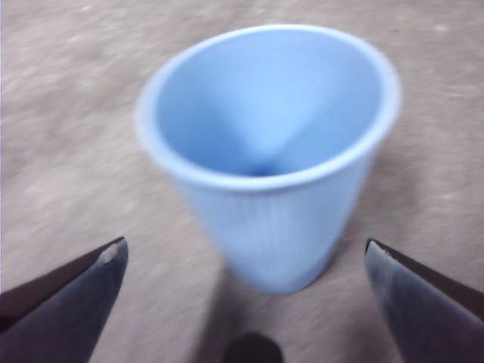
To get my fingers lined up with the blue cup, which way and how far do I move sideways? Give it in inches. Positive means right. 0.4
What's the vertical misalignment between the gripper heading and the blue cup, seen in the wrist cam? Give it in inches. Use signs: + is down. -1.6
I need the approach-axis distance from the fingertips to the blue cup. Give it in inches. 1.7
